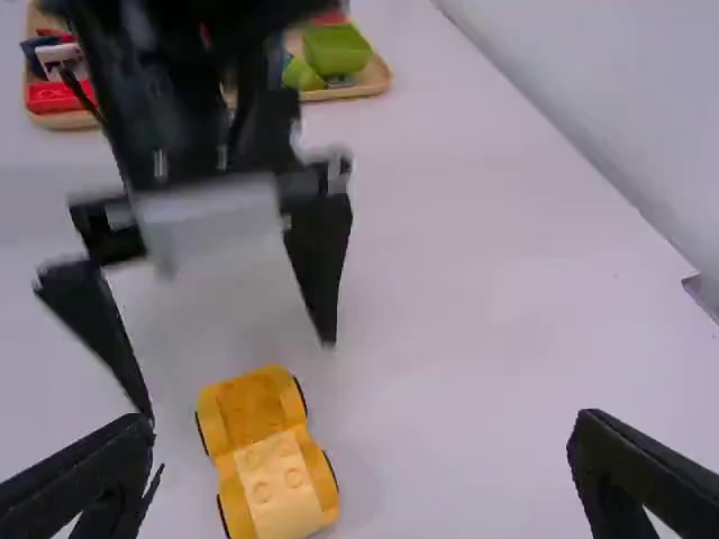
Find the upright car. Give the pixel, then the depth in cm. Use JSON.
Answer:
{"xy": [253, 405], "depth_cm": 24.9}

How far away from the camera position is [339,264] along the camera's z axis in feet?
0.750

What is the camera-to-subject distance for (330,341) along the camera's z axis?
24.8 cm

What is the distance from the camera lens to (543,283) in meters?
0.368

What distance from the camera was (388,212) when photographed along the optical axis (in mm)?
395

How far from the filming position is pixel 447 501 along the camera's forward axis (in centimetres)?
25.5

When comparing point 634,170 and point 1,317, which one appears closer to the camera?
point 1,317

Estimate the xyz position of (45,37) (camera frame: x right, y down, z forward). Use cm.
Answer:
(-31.3, -23.5, 43.3)

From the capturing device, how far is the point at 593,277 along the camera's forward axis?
14.92 inches

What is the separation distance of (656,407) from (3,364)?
43.6 centimetres

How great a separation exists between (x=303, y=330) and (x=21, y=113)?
35.6 centimetres

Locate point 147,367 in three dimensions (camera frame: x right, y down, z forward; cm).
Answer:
(-13.7, 6.0, 28.2)

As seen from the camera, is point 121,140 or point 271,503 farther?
point 271,503

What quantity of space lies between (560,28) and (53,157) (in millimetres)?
559

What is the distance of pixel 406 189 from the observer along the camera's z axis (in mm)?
417

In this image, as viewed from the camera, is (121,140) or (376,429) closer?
(121,140)

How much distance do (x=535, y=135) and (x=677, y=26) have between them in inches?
6.02

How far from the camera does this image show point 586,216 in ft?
1.406
